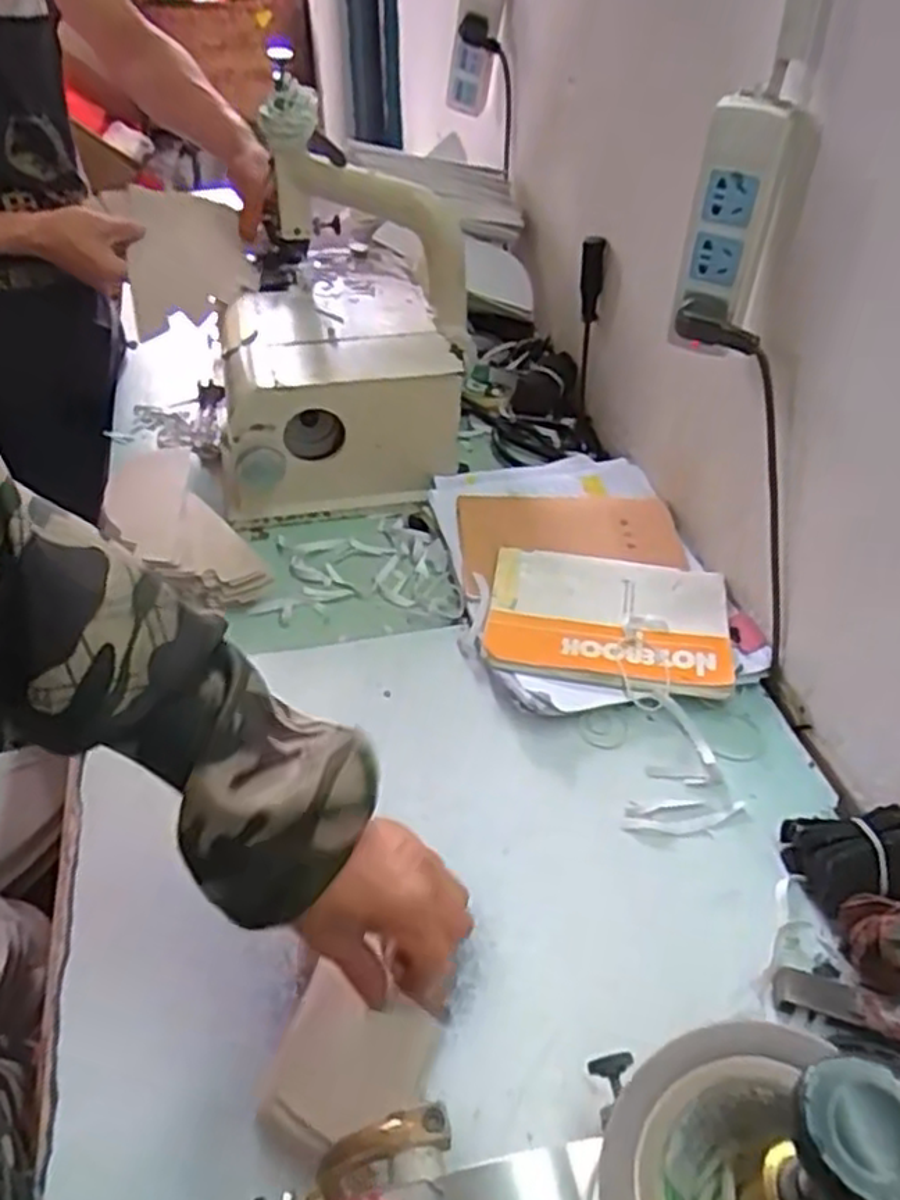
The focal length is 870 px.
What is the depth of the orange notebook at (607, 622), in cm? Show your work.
Edge pixels: (486, 609), (731, 640)
Physical span ≈ 20.7 cm
Apparent span = sqrt((731 - 486)^2 + (640 - 609)^2) = 247 px
Distance = focal length * physical span / apparent span = 870 * 20.7 / 247 = 72.9 cm
